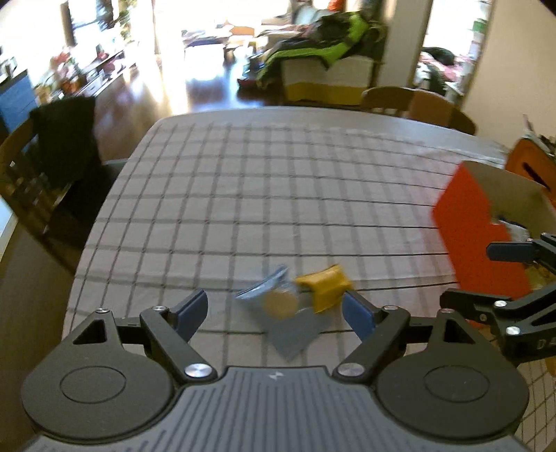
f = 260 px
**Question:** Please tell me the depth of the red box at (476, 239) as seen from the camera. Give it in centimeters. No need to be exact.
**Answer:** around 26 cm

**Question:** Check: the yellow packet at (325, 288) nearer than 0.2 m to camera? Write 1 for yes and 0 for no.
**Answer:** 0

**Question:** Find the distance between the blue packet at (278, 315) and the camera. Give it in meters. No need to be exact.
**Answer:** around 0.25 m

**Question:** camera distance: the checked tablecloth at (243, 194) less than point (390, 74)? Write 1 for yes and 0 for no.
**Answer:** 1

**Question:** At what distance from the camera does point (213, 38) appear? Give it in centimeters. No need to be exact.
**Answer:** around 244 cm

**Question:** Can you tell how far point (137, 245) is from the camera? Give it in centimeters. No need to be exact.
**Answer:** around 30 cm

